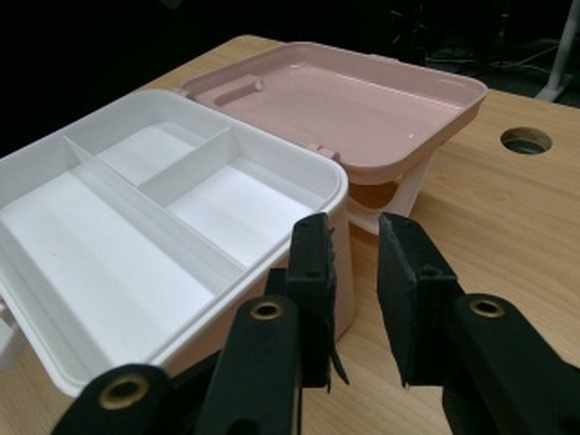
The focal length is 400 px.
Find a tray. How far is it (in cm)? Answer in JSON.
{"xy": [319, 167], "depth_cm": 22.1}
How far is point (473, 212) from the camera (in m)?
0.355
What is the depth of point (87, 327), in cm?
19.0
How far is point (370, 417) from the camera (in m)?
0.243
